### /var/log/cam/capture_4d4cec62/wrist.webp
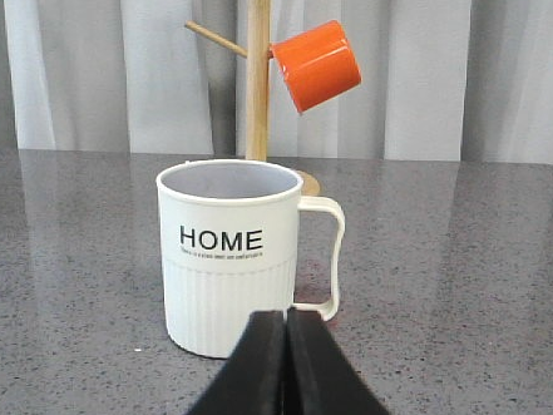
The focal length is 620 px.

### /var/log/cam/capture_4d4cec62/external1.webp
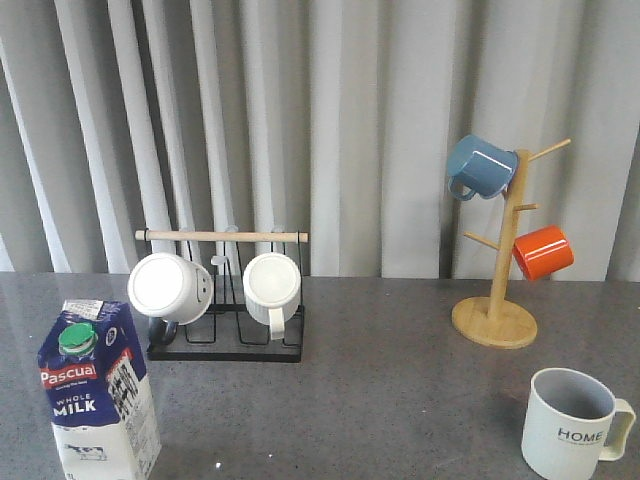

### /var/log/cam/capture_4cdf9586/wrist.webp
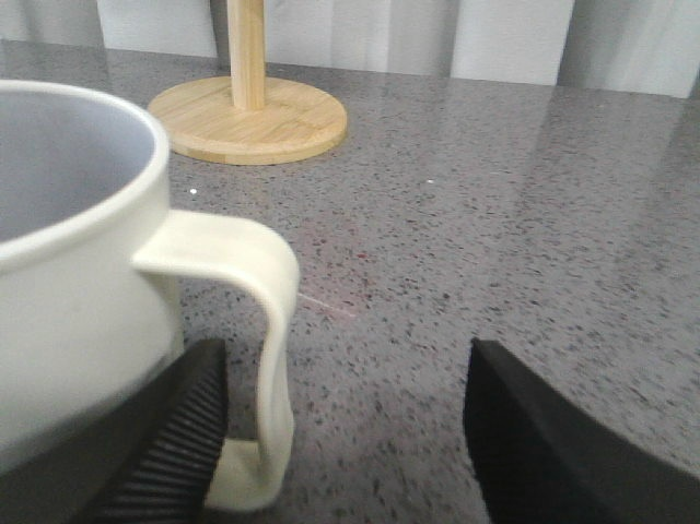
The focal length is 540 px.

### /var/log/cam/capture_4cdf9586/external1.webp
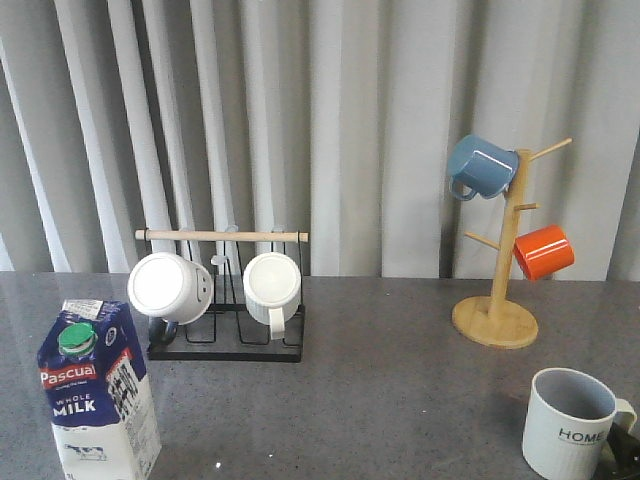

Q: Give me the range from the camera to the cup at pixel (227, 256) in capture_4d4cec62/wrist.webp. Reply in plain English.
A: It's roughly 32.4 centimeters from the lens.
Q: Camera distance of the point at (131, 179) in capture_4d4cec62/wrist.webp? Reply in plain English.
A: Close to 65.5 centimeters.
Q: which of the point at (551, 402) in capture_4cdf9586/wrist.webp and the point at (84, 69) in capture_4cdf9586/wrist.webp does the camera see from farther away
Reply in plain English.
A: The point at (84, 69) in capture_4cdf9586/wrist.webp is further.
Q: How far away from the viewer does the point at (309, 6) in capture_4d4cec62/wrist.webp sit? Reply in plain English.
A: The camera is 70.1 centimeters from the point at (309, 6) in capture_4d4cec62/wrist.webp.
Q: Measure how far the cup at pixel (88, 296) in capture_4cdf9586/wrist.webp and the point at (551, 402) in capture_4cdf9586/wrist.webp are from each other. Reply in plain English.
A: 7.7 centimeters
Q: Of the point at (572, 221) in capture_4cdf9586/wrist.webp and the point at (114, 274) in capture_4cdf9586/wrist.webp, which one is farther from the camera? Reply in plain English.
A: The point at (572, 221) in capture_4cdf9586/wrist.webp is farther.
